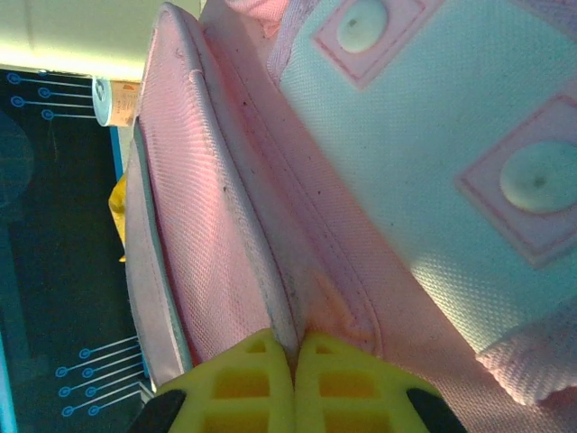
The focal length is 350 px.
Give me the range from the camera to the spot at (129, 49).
33.1 cm or so.
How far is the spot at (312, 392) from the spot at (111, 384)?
Around 75.7 cm, point to point.
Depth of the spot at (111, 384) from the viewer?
Roughly 67.2 cm.
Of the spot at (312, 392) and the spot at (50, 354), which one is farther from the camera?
The spot at (50, 354) is the farther one.
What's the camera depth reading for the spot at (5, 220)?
Approximately 57.0 cm.
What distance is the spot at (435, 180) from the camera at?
Estimated at 10.6 cm.
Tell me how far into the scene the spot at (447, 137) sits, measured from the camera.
Its depth is about 10.3 cm.
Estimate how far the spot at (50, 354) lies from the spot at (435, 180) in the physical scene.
Approximately 72.5 cm.
